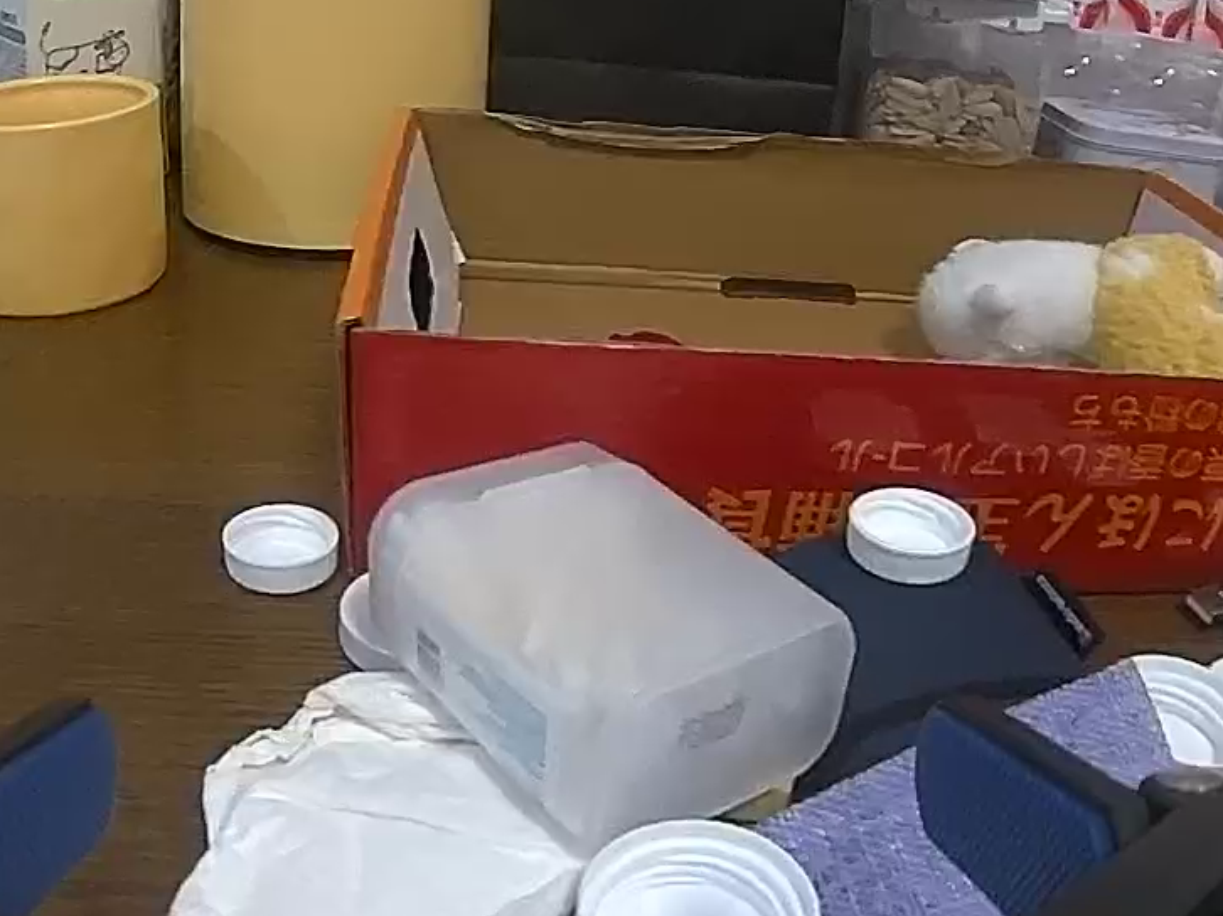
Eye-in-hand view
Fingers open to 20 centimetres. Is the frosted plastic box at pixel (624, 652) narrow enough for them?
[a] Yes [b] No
a
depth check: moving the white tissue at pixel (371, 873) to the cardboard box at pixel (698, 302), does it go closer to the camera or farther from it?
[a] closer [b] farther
b
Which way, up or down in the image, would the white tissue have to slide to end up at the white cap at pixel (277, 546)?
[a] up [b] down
a
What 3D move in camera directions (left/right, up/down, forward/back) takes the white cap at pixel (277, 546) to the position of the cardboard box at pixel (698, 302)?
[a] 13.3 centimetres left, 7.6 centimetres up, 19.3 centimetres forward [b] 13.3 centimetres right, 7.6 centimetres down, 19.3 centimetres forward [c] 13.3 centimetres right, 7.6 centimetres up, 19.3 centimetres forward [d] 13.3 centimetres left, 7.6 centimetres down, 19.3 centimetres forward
c
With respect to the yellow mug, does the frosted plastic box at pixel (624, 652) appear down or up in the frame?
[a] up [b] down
b
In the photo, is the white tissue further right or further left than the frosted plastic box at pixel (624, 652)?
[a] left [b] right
a
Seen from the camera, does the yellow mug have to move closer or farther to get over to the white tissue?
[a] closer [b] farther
a
